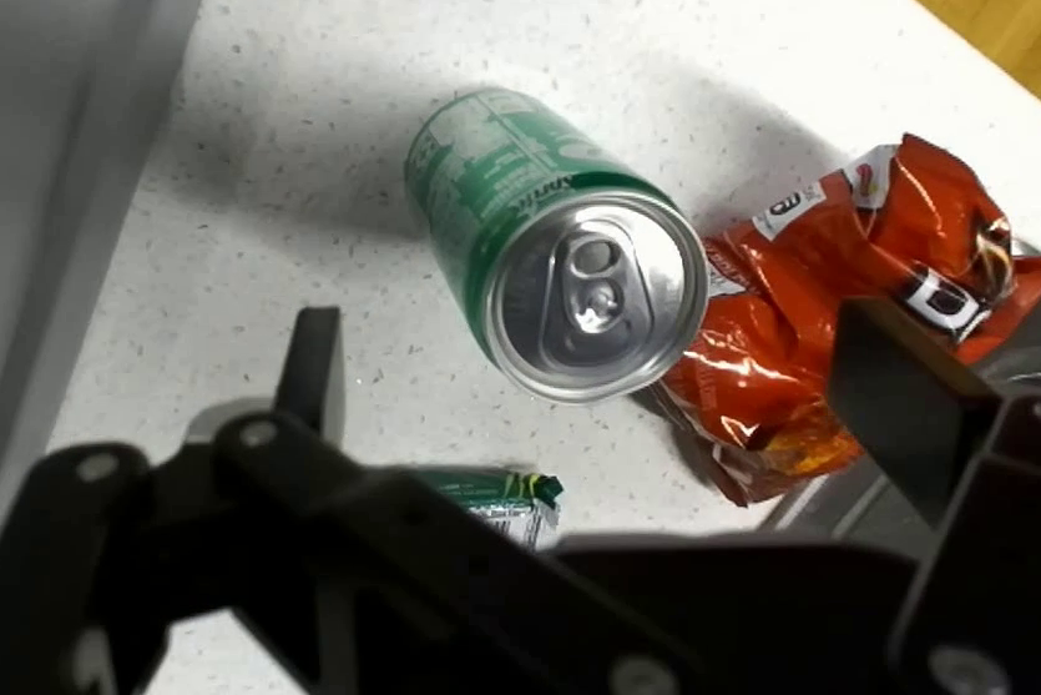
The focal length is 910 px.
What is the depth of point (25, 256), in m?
0.28
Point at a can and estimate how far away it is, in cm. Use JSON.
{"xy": [566, 243], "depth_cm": 20.0}
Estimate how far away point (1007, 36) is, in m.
1.32
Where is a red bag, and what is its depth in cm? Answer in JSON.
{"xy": [893, 231], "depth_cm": 27.0}
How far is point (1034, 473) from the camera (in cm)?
9.4
